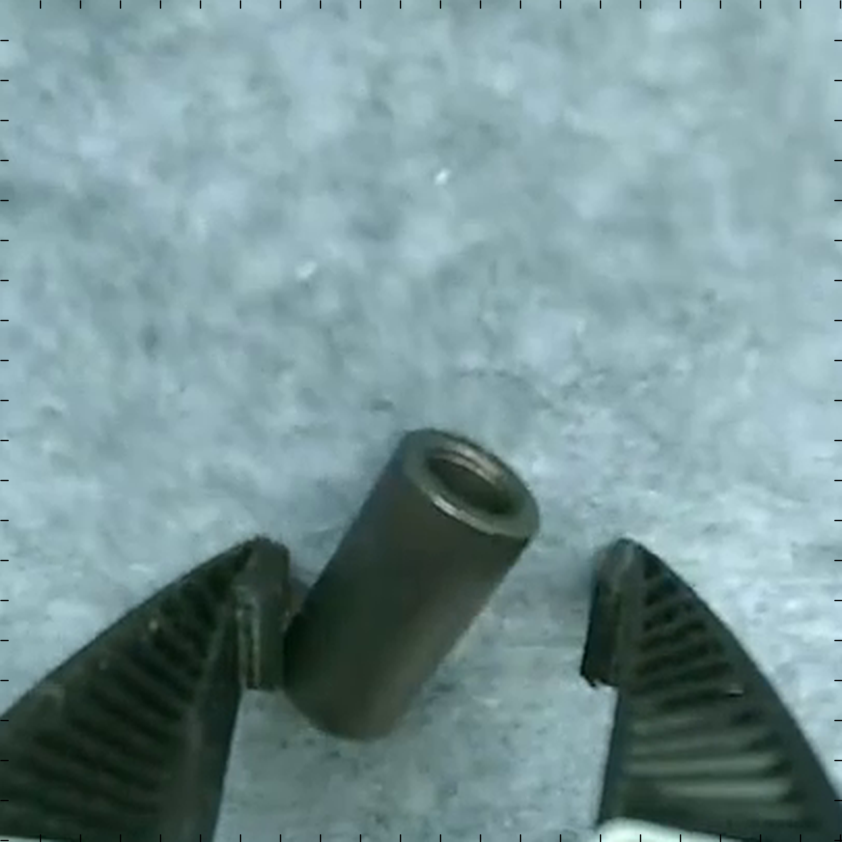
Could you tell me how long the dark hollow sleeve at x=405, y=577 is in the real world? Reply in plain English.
I make the dark hollow sleeve at x=405, y=577 about 4 centimeters.
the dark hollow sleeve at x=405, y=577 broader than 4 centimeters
No.
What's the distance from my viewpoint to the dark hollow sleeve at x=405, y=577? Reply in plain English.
Maybe 10 centimeters.
